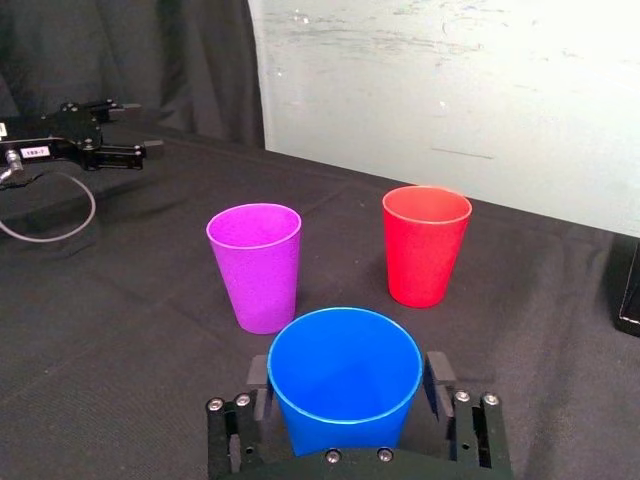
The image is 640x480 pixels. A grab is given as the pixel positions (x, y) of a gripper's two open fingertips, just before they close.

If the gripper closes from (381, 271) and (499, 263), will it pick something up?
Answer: No

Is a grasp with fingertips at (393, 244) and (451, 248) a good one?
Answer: No

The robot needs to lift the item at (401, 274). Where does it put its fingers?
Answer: [[366, 231], [479, 245]]

